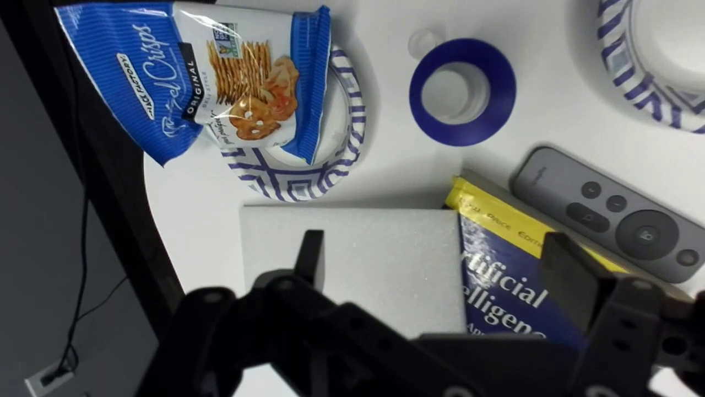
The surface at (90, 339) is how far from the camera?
Measured from the camera, the surface at (90, 339) is 136.5 centimeters away.
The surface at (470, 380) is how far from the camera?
Measured from the camera, the surface at (470, 380) is 7.9 centimeters away.
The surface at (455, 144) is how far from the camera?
Measured from the camera, the surface at (455, 144) is 20.1 centimeters away.
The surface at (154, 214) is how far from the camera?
Measured from the camera, the surface at (154, 214) is 47.7 centimeters away.
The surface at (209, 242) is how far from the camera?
Measured from the camera, the surface at (209, 242) is 45.8 centimeters away.
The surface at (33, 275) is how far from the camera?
Measured from the camera, the surface at (33, 275) is 126.0 centimeters away.
